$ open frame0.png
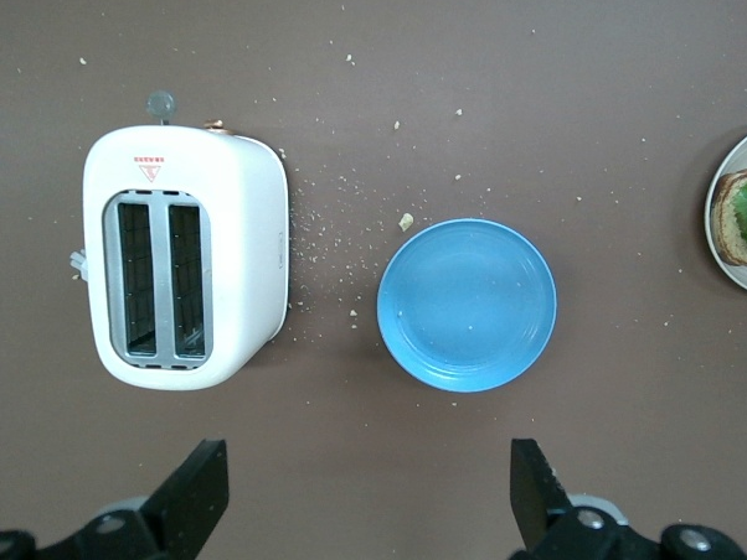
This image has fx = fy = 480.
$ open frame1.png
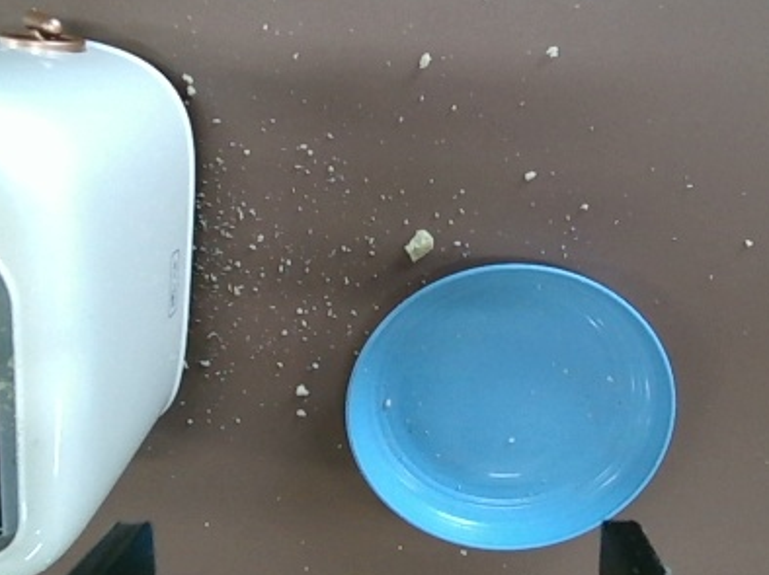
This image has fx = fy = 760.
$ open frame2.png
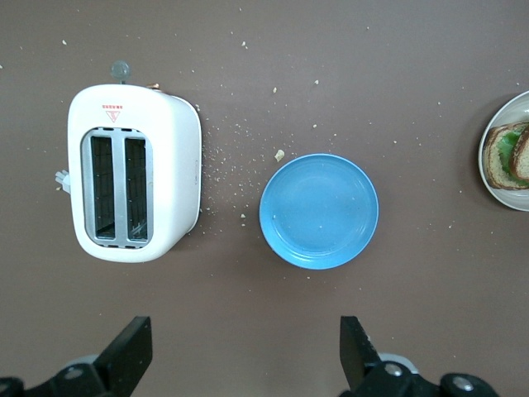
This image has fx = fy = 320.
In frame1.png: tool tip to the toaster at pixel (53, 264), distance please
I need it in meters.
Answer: 0.185m.
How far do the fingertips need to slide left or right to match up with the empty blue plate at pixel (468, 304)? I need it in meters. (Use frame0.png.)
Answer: Right by 0.087m.
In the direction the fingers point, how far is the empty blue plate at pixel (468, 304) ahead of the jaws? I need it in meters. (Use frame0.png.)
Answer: 0.386m.
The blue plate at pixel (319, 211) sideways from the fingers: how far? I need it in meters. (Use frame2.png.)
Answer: Right by 0.100m.
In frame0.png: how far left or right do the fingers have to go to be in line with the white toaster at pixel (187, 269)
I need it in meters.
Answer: Left by 0.175m.
